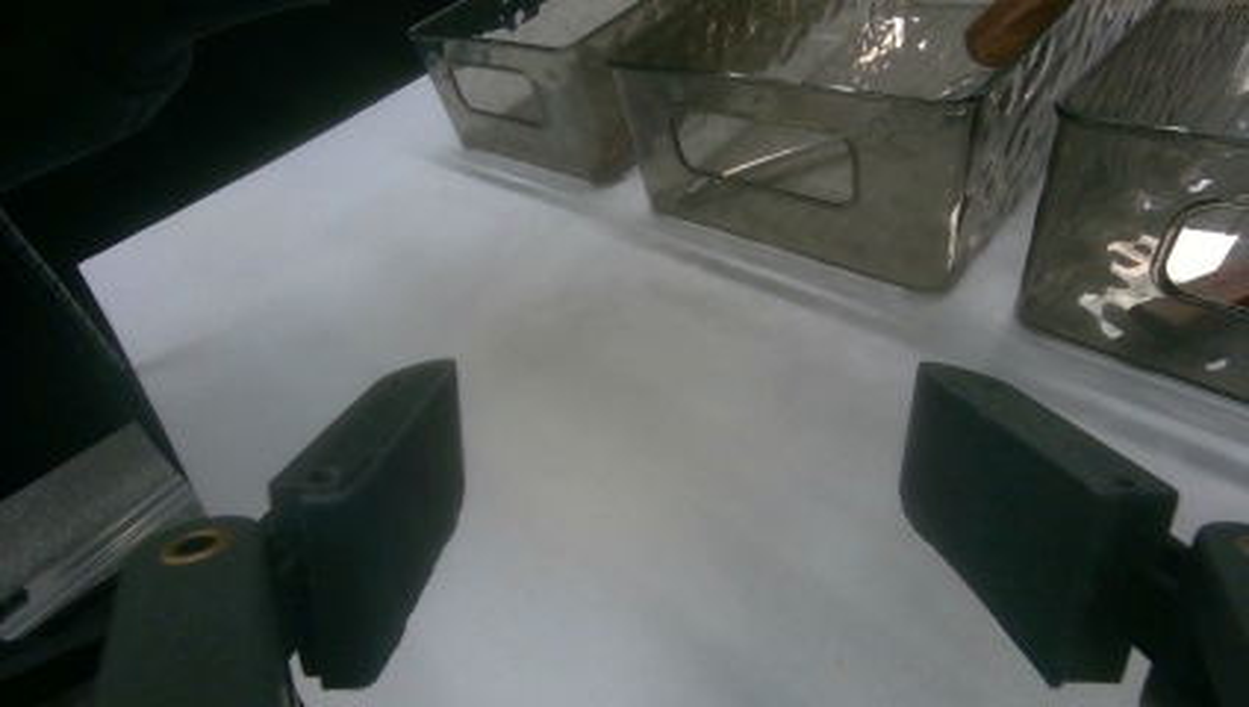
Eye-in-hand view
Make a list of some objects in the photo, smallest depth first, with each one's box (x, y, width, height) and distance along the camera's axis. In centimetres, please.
clear gray plastic bin: [1019, 0, 230, 401], 17.1 cm
clear gray plastic bin: [610, 0, 542, 289], 20.7 cm
clear gray plastic bin: [409, 0, 271, 183], 33.2 cm

